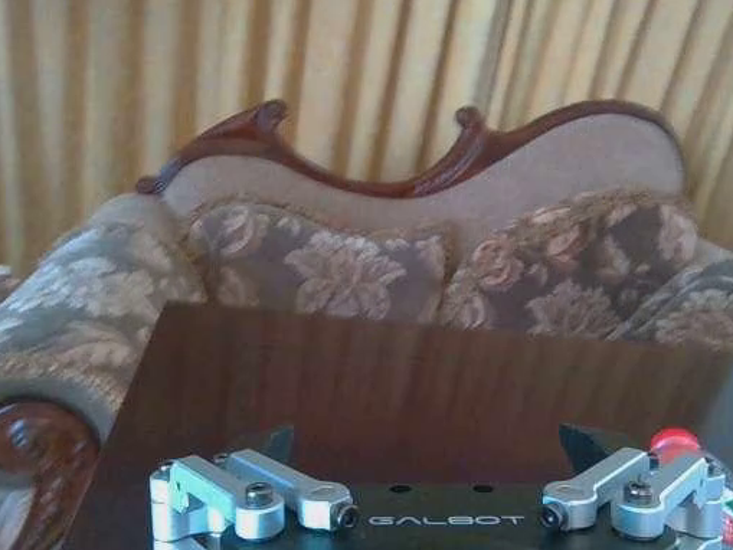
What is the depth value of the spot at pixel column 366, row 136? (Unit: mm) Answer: Approximately 2200 mm.
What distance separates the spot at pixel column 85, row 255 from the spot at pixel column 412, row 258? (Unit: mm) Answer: ~797 mm
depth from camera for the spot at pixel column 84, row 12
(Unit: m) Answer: 1.933 m from the camera.
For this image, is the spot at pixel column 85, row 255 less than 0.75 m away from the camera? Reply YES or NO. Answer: NO
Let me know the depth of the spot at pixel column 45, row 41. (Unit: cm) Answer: I'd say 194.4 cm.
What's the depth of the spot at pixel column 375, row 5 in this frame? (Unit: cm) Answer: It's about 203.6 cm away.
